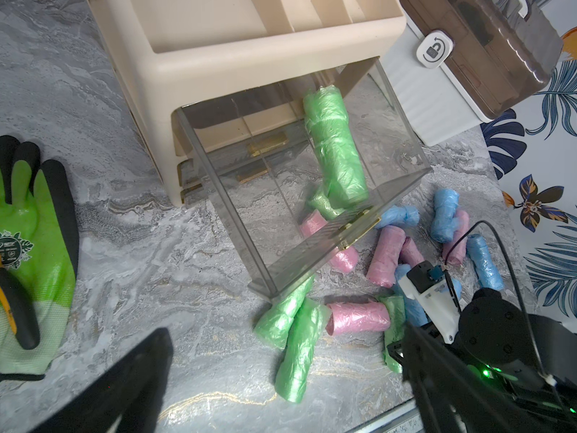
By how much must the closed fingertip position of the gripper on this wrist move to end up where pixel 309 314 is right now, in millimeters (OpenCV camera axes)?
(28, 80, 244)

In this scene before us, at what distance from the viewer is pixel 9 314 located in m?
0.239

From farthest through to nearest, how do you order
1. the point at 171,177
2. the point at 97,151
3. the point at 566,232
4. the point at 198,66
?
the point at 566,232 > the point at 97,151 > the point at 171,177 > the point at 198,66

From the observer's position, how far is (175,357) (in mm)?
308

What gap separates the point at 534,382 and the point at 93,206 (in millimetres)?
487

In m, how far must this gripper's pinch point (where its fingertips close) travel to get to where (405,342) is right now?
0.048

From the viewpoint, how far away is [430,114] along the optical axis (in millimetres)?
494

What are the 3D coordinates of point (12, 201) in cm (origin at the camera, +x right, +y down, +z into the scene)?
(-30.1, -1.5, 26.4)

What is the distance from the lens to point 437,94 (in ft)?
1.499

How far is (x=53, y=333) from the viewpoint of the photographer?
26.0 cm

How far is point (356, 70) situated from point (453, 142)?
511mm

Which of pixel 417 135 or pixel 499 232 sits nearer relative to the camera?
pixel 417 135

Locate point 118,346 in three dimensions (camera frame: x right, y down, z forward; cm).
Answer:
(-19.9, 14.1, 29.0)

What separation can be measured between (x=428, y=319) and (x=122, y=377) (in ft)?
1.328

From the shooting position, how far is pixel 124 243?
12.16 inches

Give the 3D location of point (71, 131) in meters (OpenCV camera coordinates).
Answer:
(-0.281, -0.104, 0.309)

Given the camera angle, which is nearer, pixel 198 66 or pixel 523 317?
pixel 198 66

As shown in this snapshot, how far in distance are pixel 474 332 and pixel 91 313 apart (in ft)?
1.400

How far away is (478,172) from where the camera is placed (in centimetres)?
61.4

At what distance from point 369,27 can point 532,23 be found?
1.461ft

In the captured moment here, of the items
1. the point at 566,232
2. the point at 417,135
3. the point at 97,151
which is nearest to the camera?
the point at 97,151

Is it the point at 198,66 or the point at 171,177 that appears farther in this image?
the point at 171,177

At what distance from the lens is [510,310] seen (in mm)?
253

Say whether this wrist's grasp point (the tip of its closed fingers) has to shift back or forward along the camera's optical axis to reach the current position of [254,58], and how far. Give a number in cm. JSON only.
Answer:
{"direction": "forward", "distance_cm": 3.6}

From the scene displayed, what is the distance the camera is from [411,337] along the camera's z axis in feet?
0.320

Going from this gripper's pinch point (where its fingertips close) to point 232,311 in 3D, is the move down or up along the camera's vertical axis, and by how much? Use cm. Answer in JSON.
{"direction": "down", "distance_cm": 7.6}

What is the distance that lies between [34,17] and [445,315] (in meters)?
0.669
